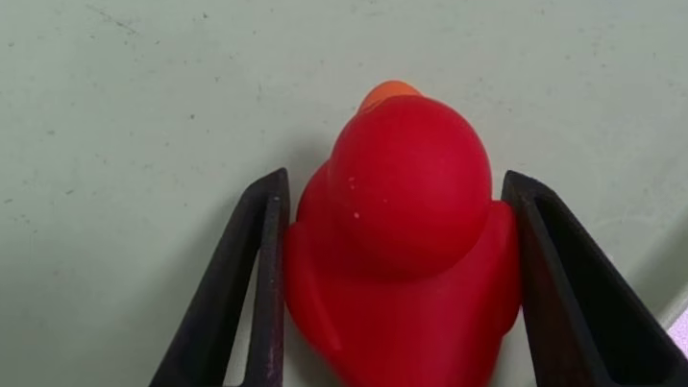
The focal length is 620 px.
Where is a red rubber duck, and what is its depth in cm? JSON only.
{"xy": [402, 253], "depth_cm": 9.3}
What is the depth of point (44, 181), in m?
0.126
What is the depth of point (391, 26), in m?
0.138
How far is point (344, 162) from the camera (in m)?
0.095
